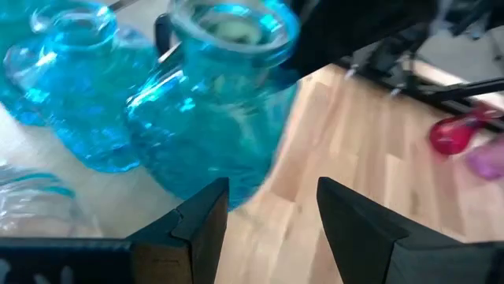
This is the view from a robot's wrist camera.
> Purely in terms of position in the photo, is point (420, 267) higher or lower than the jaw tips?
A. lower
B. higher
A
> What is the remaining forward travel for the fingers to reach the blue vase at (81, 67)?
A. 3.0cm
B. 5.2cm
A
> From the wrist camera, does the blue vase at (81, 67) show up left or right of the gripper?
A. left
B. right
A
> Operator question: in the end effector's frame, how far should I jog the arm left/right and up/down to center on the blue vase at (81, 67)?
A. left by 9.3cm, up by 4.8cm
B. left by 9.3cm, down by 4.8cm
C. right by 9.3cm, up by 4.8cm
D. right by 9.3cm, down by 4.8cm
A
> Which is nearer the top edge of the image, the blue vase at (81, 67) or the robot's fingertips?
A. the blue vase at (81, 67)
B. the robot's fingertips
A
